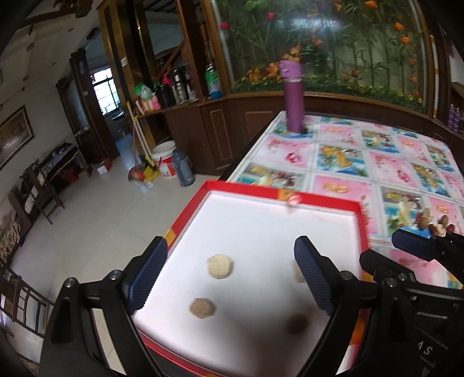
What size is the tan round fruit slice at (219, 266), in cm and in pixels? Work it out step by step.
Physical span ≈ 2.9 cm
Edges: (207, 266), (232, 266)
Span in pixels = 232 - 207 = 25 px
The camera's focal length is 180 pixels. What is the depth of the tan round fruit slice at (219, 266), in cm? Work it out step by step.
Depth = focal length * physical span / span in pixels = 180 * 2.9 / 25 = 20.9 cm
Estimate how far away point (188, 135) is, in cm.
154.8
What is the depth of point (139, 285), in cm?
6.8
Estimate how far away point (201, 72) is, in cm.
128.0
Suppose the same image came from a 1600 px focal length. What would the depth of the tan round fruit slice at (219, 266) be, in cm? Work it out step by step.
Depth = focal length * physical span / span in pixels = 1600 * 2.9 / 25 = 185.6 cm
